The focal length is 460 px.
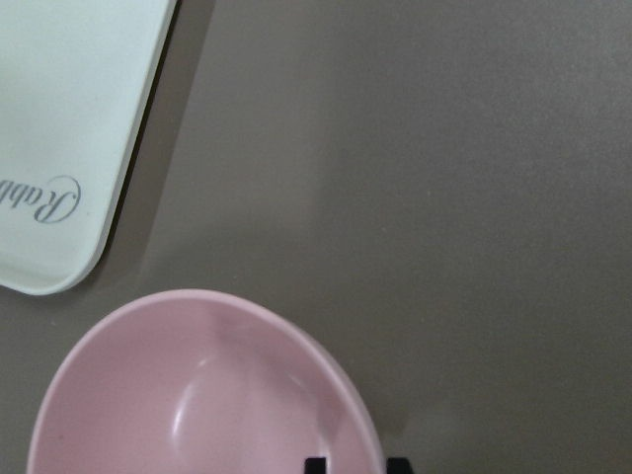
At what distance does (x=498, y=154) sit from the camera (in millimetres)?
192

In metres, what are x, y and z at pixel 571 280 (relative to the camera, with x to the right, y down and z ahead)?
(0.099, 0.018, 0.178)

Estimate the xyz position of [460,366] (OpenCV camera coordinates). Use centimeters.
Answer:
(5.8, 5.3, 18.4)

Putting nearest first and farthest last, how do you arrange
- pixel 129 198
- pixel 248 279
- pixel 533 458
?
pixel 533 458
pixel 248 279
pixel 129 198

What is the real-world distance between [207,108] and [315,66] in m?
0.059

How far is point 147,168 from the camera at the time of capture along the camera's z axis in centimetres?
23.6

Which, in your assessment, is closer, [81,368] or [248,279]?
[81,368]

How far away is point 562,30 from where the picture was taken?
19.2 centimetres

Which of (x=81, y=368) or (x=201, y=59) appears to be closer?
(x=81, y=368)

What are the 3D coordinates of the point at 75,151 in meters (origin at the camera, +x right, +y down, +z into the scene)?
(-0.132, -0.046, 0.248)

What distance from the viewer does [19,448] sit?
232mm

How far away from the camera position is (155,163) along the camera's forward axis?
23.5cm

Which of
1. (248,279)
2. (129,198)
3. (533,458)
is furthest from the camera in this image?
(129,198)

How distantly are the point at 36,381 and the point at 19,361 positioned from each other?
0.015 m

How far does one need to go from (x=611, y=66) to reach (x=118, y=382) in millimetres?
238

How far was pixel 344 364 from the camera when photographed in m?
0.196

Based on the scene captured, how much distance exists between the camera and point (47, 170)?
0.825 ft

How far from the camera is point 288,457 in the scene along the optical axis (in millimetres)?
186

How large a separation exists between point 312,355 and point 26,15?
0.269 metres

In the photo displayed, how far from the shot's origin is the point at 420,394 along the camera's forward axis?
7.33 inches

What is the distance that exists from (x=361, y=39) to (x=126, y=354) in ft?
0.568

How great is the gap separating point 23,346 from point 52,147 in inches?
4.26
